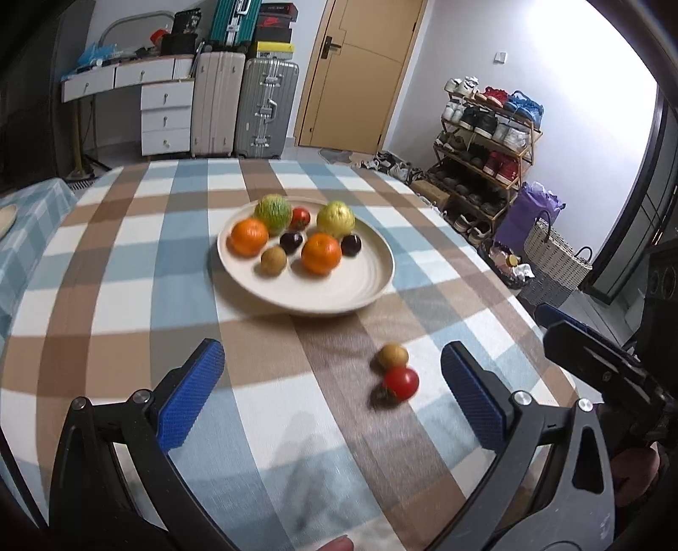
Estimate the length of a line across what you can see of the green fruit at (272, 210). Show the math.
Real size: about 4.8 cm
Edges: (261, 198), (287, 227)
Size in pixels = sqrt((287 - 261)^2 + (227 - 198)^2) = 39 px
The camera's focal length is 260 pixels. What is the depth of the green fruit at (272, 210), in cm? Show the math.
Distance from the camera = focal length * real size / size in pixels = 260 * 4.8 / 39 = 32.0 cm
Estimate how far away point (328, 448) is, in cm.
15.3
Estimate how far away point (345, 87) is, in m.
1.961
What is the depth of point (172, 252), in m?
0.260
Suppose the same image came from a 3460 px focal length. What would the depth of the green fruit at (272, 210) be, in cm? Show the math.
Distance from the camera = focal length * real size / size in pixels = 3460 * 4.8 / 39 = 425.8 cm
